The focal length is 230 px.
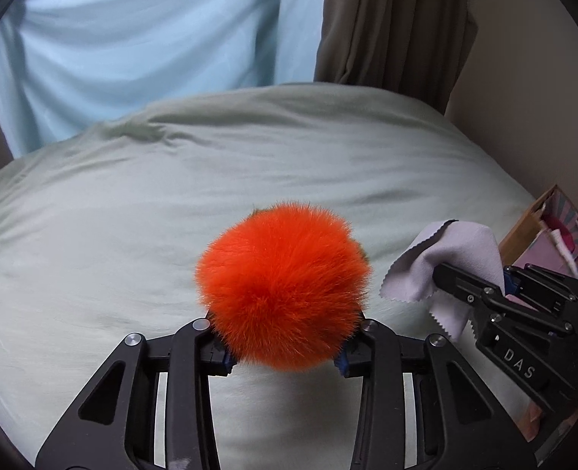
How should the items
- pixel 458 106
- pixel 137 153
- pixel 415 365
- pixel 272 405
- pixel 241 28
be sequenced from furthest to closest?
pixel 458 106 > pixel 241 28 > pixel 137 153 > pixel 272 405 > pixel 415 365

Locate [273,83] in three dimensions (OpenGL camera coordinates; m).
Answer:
(-0.053, 0.519, -0.686)

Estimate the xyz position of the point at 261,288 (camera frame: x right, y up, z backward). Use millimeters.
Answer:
(-9, -17, -72)

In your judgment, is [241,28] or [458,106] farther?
[458,106]

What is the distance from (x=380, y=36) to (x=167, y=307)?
0.767m

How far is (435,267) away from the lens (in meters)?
0.136

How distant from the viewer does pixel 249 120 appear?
0.360 m

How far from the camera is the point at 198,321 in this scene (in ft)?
0.268

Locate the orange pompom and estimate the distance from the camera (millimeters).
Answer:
[282, 286], 72 millimeters

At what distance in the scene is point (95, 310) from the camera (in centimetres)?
14.0

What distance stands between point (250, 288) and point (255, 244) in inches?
0.70

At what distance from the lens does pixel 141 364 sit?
58 millimetres

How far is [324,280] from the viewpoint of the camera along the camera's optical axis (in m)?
0.076

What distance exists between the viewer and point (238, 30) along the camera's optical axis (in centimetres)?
49.9

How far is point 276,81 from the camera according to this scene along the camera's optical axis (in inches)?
26.79

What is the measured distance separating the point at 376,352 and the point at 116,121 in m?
0.529

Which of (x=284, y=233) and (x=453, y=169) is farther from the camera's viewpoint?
(x=453, y=169)

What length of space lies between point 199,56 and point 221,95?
361mm
